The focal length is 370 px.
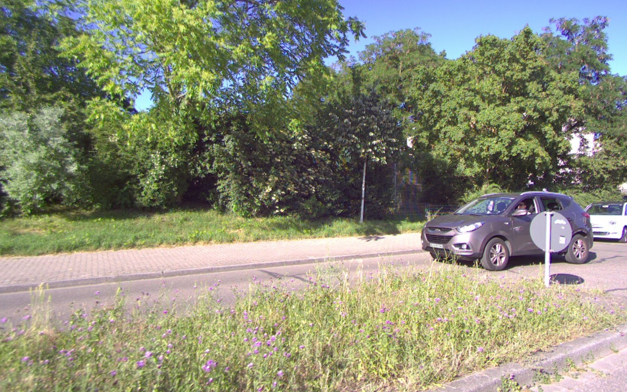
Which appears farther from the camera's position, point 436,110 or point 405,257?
point 436,110

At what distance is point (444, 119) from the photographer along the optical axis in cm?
1885

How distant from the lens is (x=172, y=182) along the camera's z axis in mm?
13232

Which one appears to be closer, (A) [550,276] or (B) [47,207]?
(A) [550,276]

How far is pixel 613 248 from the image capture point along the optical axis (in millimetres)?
11370

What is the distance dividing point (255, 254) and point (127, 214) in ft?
19.1

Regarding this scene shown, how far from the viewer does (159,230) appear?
1143 cm

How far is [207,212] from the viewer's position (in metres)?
13.9

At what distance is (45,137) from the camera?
11156 millimetres

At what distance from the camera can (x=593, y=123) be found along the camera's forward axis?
76.3 feet

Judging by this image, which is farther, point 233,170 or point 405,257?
point 233,170

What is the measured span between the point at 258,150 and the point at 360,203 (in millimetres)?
4906

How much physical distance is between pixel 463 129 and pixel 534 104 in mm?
3194

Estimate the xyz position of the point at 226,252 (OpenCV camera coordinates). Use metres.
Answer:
(-2.21, 1.39, 9.44)

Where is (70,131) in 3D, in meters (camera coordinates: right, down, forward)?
(-9.76, -2.49, 14.66)

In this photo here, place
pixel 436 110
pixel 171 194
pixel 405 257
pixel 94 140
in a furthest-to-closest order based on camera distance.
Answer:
pixel 436 110 > pixel 171 194 > pixel 94 140 > pixel 405 257

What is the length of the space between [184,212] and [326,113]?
7.63m

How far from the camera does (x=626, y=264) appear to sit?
28.0 feet

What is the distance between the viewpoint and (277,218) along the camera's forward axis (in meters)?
14.0

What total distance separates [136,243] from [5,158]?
5.26 meters

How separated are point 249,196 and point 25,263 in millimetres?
7663

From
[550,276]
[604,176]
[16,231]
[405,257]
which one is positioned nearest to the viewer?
[550,276]

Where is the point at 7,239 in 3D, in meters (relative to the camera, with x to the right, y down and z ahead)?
(-7.74, 1.06, 9.24)
